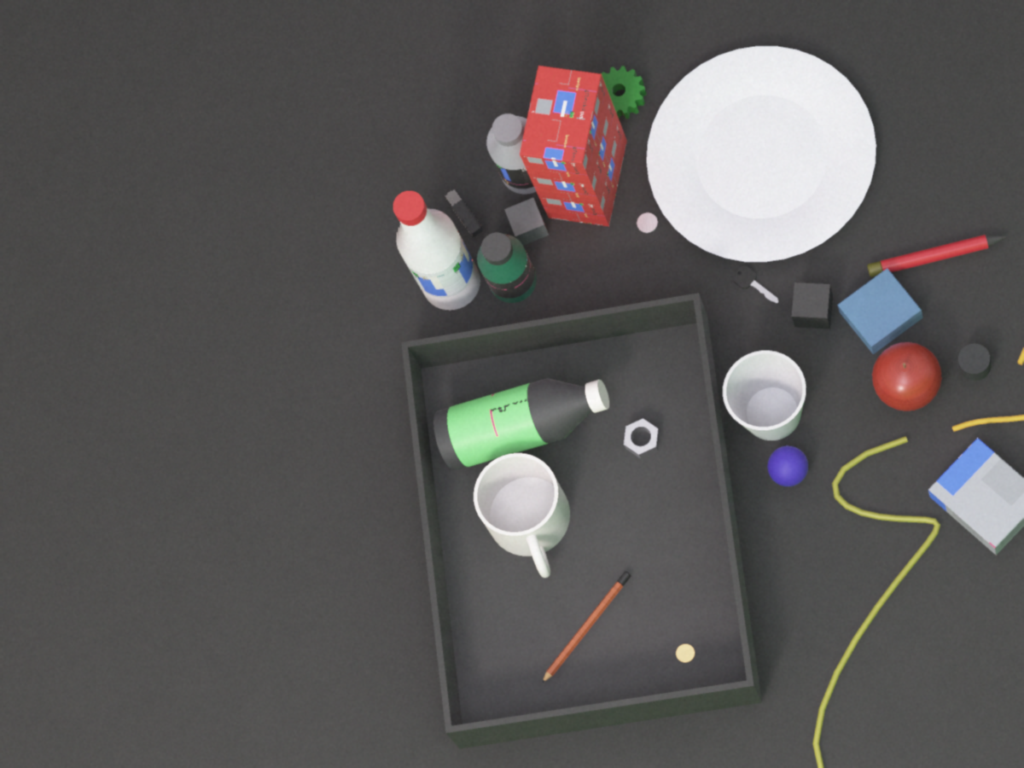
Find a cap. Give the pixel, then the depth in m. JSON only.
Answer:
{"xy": [974, 362], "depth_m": 3.823}

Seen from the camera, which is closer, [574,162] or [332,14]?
[574,162]

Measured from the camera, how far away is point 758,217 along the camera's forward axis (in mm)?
3925

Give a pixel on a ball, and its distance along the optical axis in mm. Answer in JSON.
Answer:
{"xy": [788, 466], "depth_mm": 3807}

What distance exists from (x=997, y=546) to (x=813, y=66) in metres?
0.540

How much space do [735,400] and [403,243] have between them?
36.1cm

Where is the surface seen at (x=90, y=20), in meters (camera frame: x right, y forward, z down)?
(-0.445, 4.117, -0.384)

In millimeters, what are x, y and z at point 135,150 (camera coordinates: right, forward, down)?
(-393, 4064, -243)

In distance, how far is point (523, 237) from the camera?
12.937 feet

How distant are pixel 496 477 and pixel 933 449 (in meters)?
0.431

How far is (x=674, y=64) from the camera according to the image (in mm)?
3993

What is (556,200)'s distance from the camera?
3.907 meters

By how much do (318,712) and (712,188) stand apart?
0.660 meters

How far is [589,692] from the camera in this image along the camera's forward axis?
3.810 m

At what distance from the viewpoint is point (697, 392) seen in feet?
12.737

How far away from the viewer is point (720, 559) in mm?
3828

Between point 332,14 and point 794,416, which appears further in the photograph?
point 332,14

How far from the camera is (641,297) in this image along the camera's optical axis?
12.876 ft
